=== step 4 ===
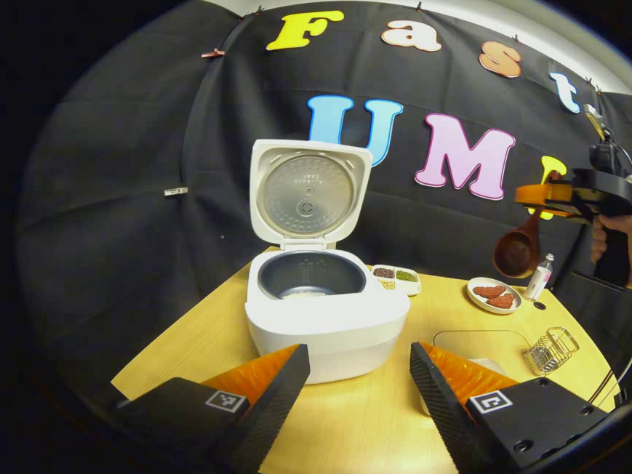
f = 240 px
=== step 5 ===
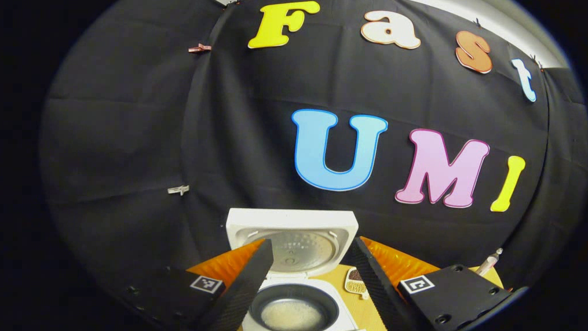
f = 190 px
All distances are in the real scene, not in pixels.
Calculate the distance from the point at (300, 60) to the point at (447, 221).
around 91.0 cm

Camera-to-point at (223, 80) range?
around 66.6 cm

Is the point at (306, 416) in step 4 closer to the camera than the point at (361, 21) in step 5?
yes

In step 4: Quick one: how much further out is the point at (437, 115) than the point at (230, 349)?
around 22.3 cm

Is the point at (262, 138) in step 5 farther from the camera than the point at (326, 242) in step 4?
yes

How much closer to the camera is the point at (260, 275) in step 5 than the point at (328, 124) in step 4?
60.8 cm

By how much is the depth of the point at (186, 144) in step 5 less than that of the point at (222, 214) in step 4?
18.1 cm

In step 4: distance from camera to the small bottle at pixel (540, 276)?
around 47.6 cm

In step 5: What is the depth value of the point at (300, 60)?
around 59.8 cm

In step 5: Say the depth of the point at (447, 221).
around 49.9 cm

